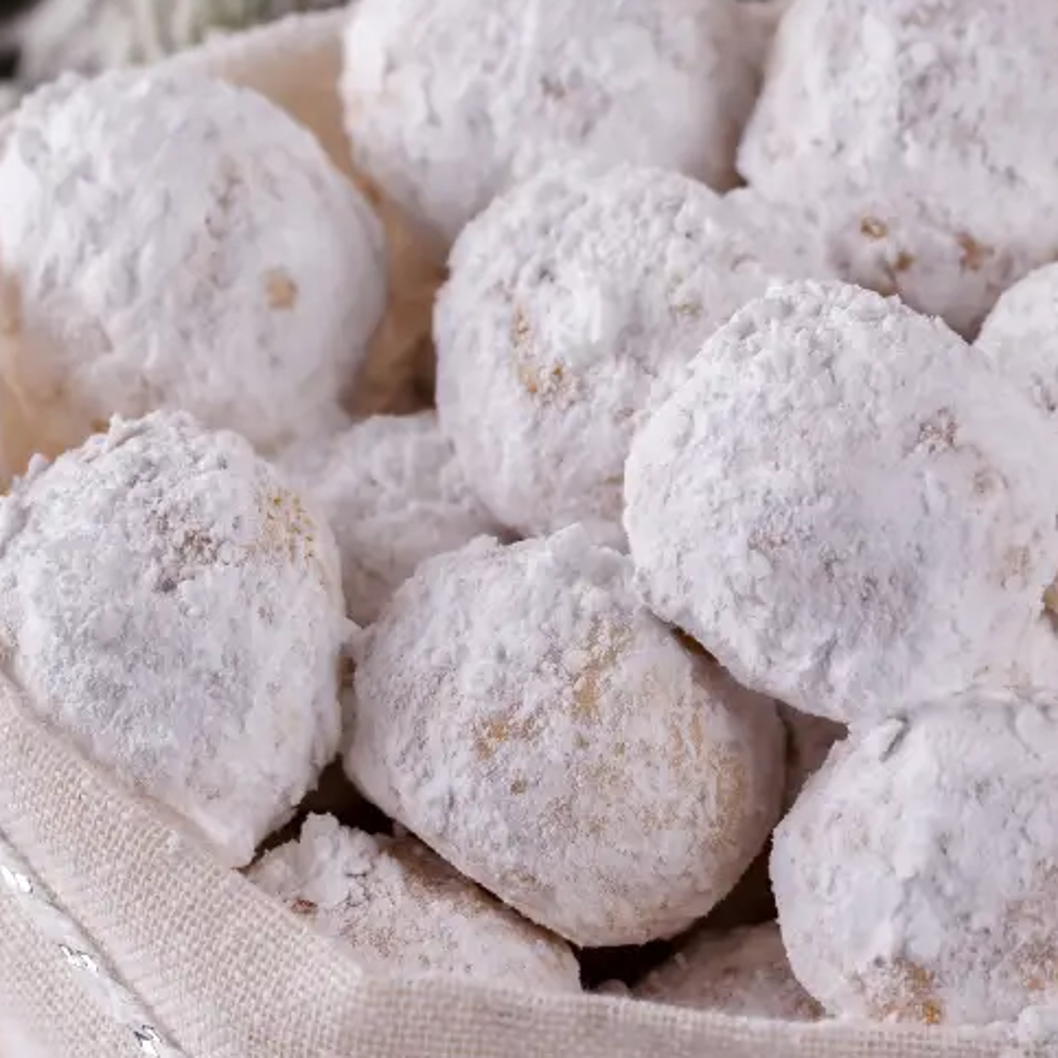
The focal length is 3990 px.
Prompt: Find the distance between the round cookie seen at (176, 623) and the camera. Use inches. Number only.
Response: 11.0

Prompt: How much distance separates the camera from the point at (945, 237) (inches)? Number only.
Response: 12.4

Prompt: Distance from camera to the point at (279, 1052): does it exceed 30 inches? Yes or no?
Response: no

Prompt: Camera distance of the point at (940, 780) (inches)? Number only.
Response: 10.9

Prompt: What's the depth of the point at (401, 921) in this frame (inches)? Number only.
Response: 11.2

